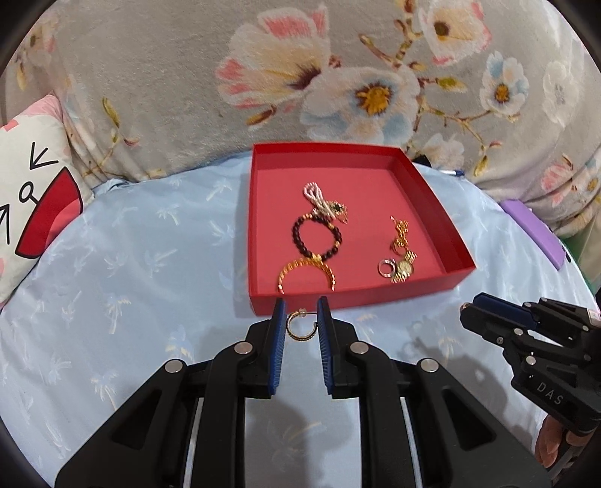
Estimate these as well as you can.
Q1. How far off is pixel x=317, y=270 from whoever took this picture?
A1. 9.7 inches.

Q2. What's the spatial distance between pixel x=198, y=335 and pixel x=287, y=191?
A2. 8.8 inches.

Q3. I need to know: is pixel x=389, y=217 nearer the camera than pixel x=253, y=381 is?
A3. No.

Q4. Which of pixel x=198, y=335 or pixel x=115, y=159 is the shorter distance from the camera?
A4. Pixel x=198, y=335.

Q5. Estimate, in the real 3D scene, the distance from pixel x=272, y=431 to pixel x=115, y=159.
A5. 20.6 inches.

